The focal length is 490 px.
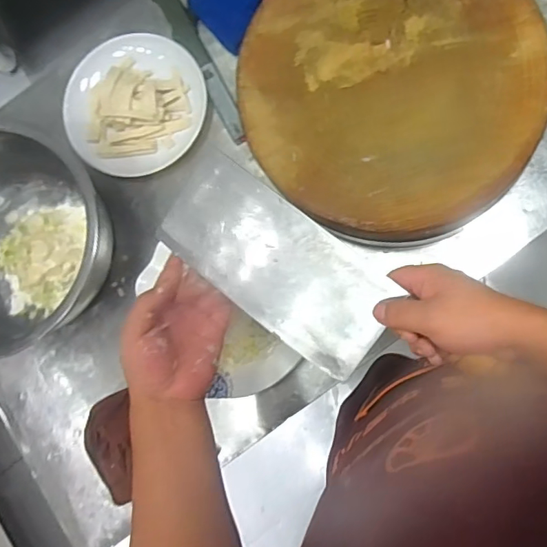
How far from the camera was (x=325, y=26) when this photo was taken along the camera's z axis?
592 mm

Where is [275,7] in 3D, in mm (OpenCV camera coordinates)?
(12, -323, 611)

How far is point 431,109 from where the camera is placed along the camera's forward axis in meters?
0.535

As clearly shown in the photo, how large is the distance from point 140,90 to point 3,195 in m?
0.236

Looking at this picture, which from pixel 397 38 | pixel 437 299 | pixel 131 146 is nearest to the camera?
pixel 437 299

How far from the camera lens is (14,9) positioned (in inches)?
67.86

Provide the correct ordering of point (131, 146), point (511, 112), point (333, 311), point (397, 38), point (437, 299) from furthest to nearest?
1. point (131, 146)
2. point (397, 38)
3. point (511, 112)
4. point (333, 311)
5. point (437, 299)

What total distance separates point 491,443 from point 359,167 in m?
0.344

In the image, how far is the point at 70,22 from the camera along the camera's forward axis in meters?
1.780

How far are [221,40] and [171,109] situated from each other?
130 mm

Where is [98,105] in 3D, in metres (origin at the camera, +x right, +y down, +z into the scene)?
(-0.218, -0.225, 0.722)

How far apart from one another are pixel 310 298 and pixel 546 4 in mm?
502

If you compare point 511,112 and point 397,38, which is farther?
point 397,38

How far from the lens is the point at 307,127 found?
0.581 meters

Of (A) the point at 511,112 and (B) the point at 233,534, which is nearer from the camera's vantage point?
(B) the point at 233,534

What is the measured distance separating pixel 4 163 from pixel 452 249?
58.8 centimetres

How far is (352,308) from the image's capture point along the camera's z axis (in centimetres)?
44.0

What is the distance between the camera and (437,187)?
1.715ft

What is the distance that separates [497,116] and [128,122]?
18.76 inches

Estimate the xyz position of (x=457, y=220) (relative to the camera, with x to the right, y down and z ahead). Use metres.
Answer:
(0.209, -0.060, 0.518)

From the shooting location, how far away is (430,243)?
1.936 feet

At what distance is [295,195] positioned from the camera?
572 mm
